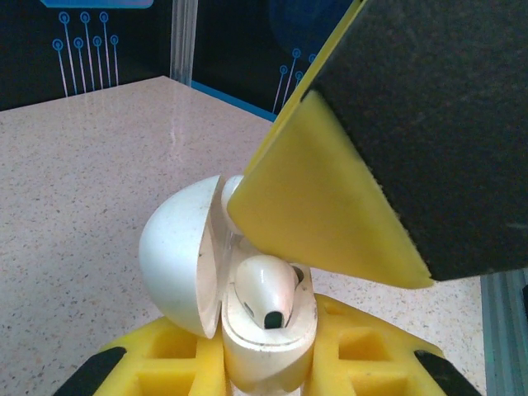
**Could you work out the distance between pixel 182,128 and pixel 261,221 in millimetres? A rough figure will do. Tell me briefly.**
Around 529 millimetres.

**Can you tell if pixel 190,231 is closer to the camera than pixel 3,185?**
yes

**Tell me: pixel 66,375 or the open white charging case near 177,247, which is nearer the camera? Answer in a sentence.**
It looks like the open white charging case near 177,247 is nearer.

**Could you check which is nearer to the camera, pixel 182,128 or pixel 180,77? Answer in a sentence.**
Pretty sure it's pixel 182,128.

